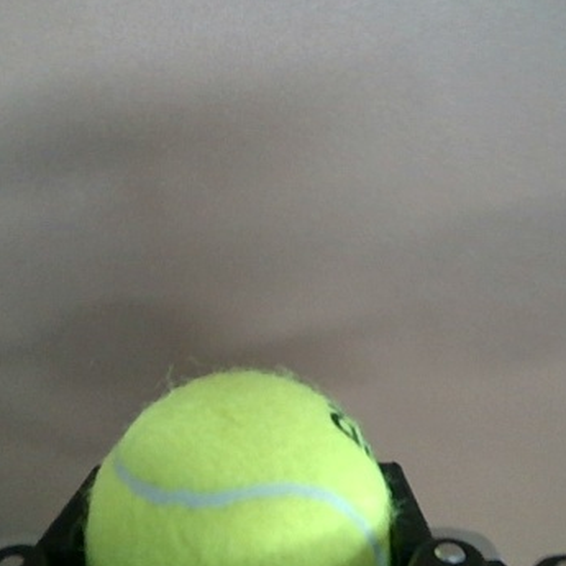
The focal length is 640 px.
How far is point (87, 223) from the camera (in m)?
0.239
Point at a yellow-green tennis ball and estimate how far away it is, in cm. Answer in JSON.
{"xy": [240, 519], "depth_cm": 10.6}
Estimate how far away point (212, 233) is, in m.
0.242
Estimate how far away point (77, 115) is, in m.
0.225
